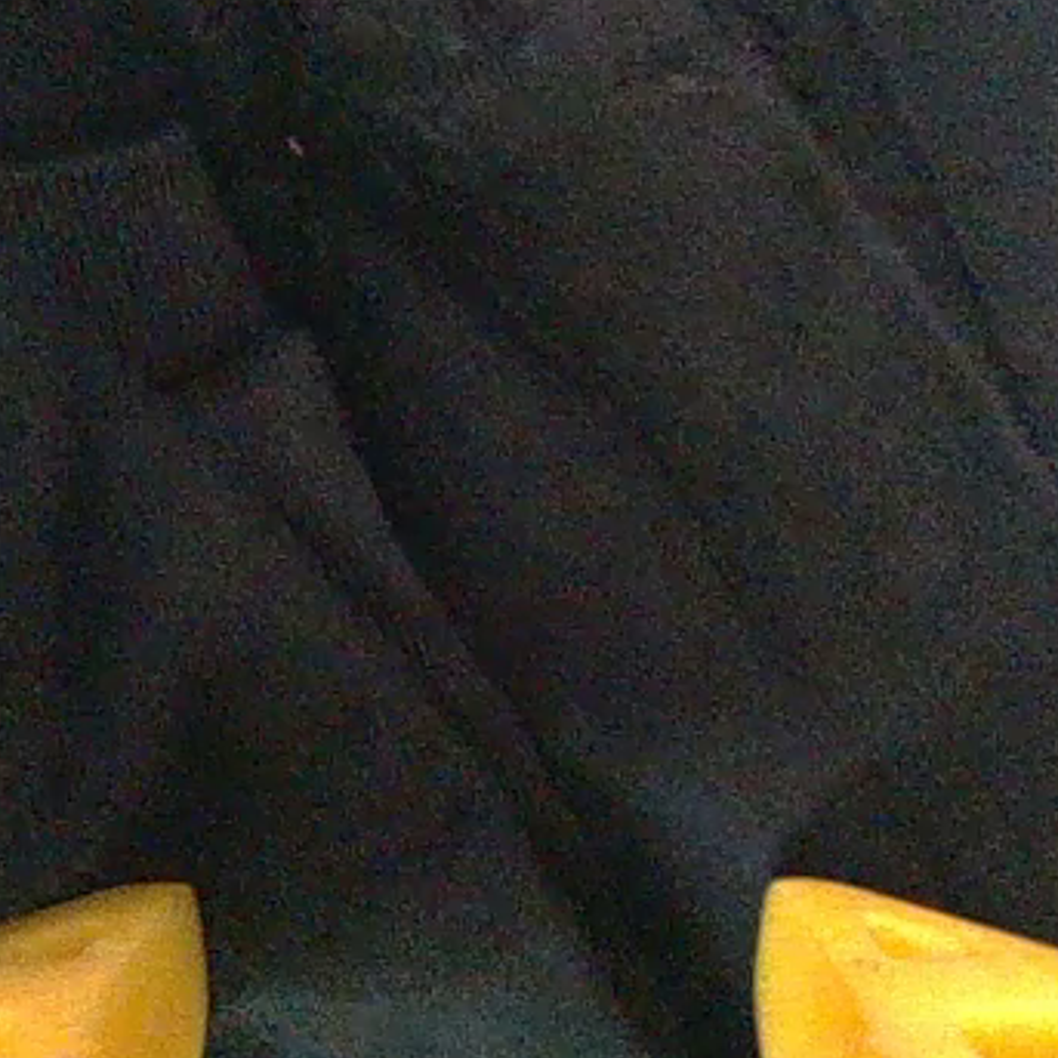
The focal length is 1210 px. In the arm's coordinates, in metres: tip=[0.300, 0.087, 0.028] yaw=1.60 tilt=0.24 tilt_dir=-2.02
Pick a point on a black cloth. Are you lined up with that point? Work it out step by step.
Black cloth: pixel (439, 356)
Going straight down, the gripper lands at: (483, 927)
Error right in the image ≈ -0.005 m
Error up in the image ≈ 0.044 m
Image right, in the arm's axes = (cos(yaw), sin(yaw)) = (cos(1.60), sin(1.60)) = (-0.029, 1.000)
Image up, in the arm's axes = (-sin(yaw), cos(yaw)) = (-1.000, -0.029)
Move = error right × image right + error up × image up = -0.005 × (-0.029, 1.000) + 0.044 × (-1.000, -0.029) = (-0.044, -0.006) m
New position = tip + move = (0.300, 0.087) + (-0.044, -0.006) = (0.256, 0.081) m
Distance to move = √((-0.044)² + (-0.006)²) = 0.044 m
Lined up (within 0.02 m)? 0.044 ≥ 0.02, so no
